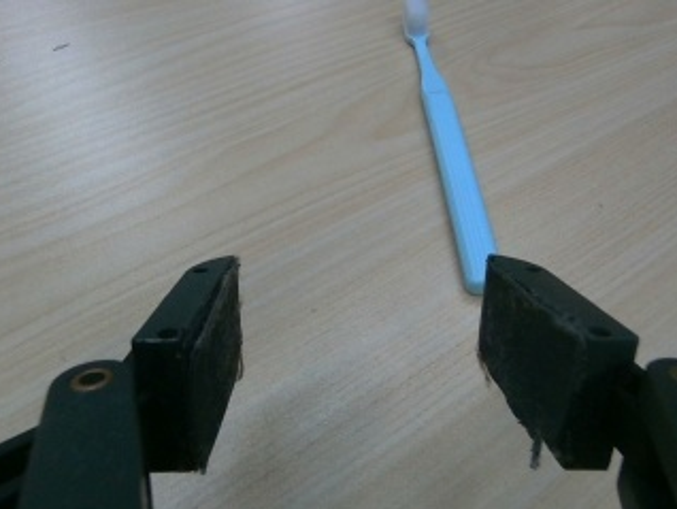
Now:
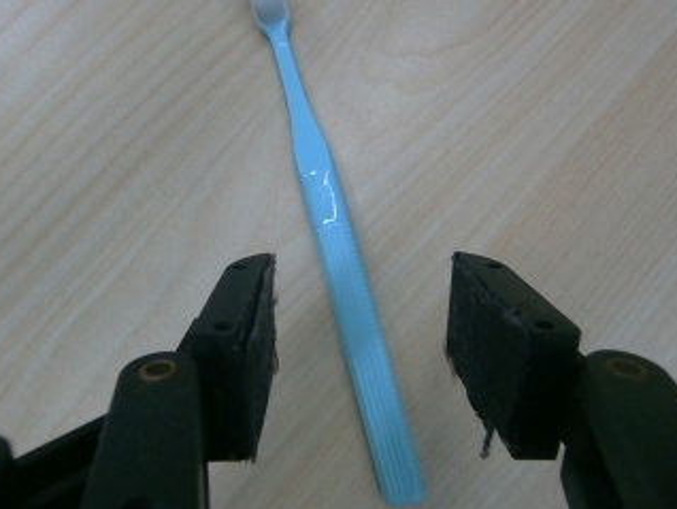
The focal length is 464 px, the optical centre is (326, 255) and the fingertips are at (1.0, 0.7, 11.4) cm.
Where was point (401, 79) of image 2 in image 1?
[500, 75]
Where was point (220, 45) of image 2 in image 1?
[379, 43]
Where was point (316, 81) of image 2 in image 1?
[441, 66]
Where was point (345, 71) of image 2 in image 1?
[461, 67]
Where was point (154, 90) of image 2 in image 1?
[330, 54]
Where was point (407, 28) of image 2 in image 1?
[508, 55]
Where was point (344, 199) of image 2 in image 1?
[455, 114]
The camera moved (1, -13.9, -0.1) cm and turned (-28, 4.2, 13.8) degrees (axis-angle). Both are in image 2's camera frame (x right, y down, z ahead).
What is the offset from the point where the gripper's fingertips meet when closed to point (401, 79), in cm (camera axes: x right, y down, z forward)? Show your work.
In image 1: (500, 75)
Lens distortion: small
With the camera's turn undone = (500, 75) rotated by (28, -4.2, -13.8) degrees = (428, -327)
Disparity in y = -327 - 79 = -406 px
Pixels from centre = -327 - 255 = -582 px
Depth = (focal length * move down - pixels from centre * move ahead) / disparity = (464 * (-13.9) - (-582) * (-0.1)) / (-406) = (-6449.6 - 58.2) / (-406) = -6507.8 / (-406) = 16.0 cm
Right of the camera = (x - centre x) * depth / focal length = (401 - 326) * 16.0 / 464 = 2.6 cm
Down from the camera = (y - centre y) * depth / focal length = (79 - 255) * 16.0 / 464 = -6.1 cm
From the fingertips = (right, down, depth) - fingertips = (2.6, -6.1, 16.0) - (1.0, 0.7, 11.4) = (1.6, -6.8, 4.6) cm
Between the fingers? no
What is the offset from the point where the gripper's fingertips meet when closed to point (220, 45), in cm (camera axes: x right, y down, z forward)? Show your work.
In image 1: (379, 43)
Lens distortion: small
With the camera's turn undone = (379, 43) rotated by (28, -4.2, -13.8) degrees = (247, -354)
Disparity in y = -354 - 45 = -399 px
Pixels from centre = -354 - 255 = -609 px
Depth = (focal length * move down - pixels from centre * move ahead) / disparity = (464 * (-13.9) - (-609) * (-0.1)) / (-399) = (-6449.6 - 60.9) / (-399) = -6510.5 / (-399) = 16.3 cm
Right of the camera = (x - centre x) * depth / focal length = (220 - 326) * 16.3 / 464 = -3.7 cm
Down from the camera = (y - centre y) * depth / focal length = (45 - 255) * 16.3 / 464 = -7.4 cm
From the fingertips = (right, down, depth) - fingertips = (-3.7, -7.4, 16.3) - (1.0, 0.7, 11.4) = (-4.7, -8.1, 4.9) cm
Between the fingers? no
